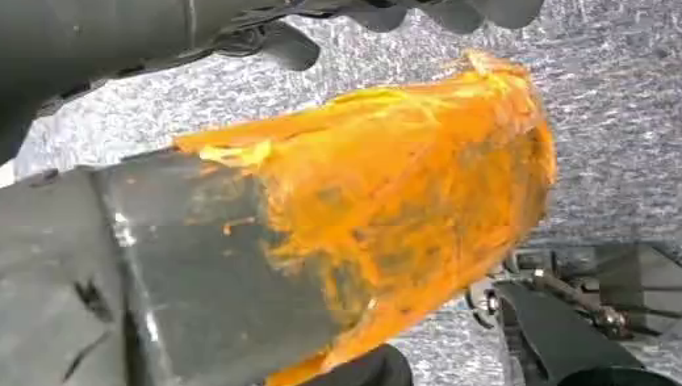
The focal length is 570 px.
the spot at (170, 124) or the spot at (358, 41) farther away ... spot at (170, 124)
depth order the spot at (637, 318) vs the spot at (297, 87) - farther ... spot at (297, 87)
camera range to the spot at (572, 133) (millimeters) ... 570
